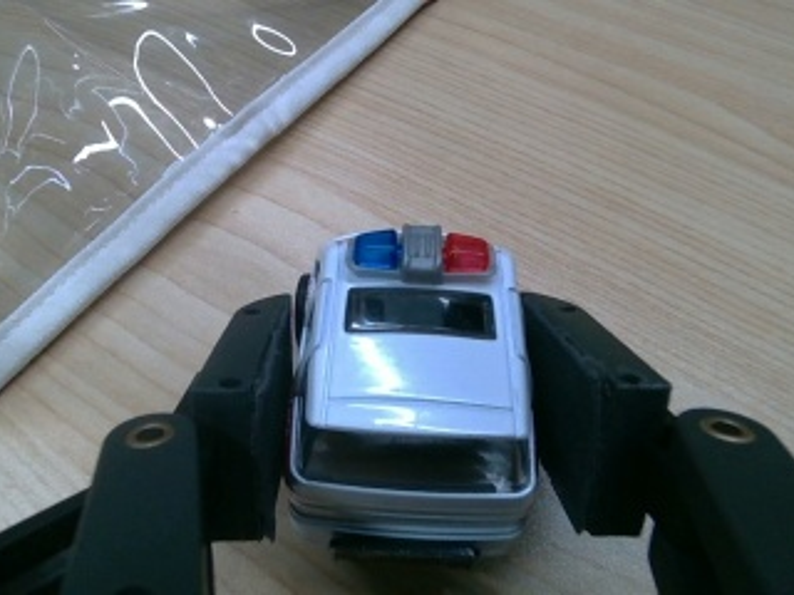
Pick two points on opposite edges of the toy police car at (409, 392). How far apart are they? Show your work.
True span ≈ 3.2 cm
Edges: (298, 392), (529, 392)
Apparent span = 529 - 298 = 231 px
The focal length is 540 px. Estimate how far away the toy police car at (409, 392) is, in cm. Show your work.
Depth = focal length * true span / apparent span = 540 * 3.2 / 231 = 7.5 cm
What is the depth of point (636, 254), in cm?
13.3
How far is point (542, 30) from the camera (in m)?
0.181
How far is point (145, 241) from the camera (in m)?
0.130
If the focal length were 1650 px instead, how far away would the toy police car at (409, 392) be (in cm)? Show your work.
Depth = focal length * true span / apparent span = 1650 * 3.2 / 231 = 22.9 cm
